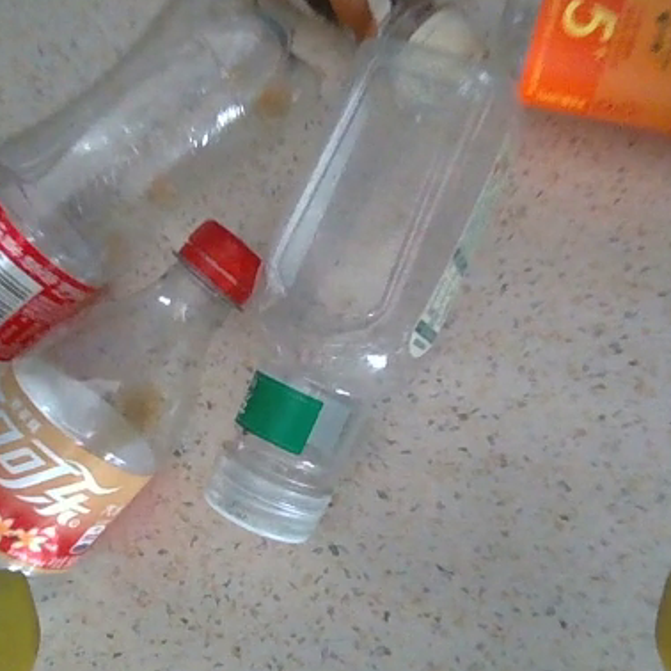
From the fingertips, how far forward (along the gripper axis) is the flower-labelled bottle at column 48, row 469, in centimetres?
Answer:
11.0
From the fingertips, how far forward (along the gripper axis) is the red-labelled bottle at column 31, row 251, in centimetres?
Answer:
16.0
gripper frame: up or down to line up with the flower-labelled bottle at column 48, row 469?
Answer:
down
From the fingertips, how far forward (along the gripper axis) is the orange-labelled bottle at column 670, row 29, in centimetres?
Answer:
15.6
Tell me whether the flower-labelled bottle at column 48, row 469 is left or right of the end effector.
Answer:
left
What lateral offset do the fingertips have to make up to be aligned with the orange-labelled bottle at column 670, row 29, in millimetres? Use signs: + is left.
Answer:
-97
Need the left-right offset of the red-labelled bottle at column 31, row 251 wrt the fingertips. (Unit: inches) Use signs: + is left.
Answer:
4.2
